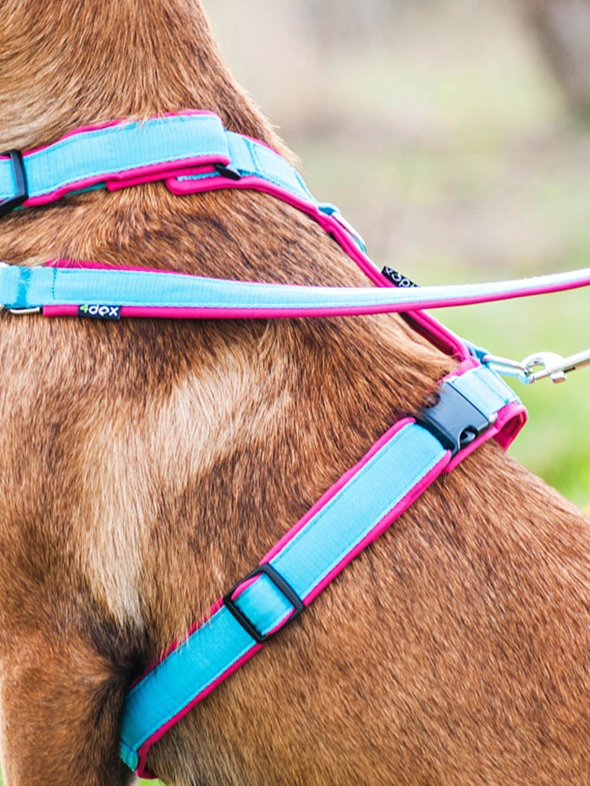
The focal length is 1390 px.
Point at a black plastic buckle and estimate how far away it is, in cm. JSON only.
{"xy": [279, 586], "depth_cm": 60.3}
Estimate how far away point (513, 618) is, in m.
0.61
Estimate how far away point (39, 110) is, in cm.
64.9
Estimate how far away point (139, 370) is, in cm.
62.3
